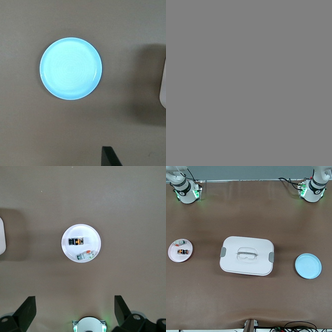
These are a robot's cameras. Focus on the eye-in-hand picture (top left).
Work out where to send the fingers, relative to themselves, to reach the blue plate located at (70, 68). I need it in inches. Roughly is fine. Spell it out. Right: two inches, up: three inches and forward: seventeen inches.
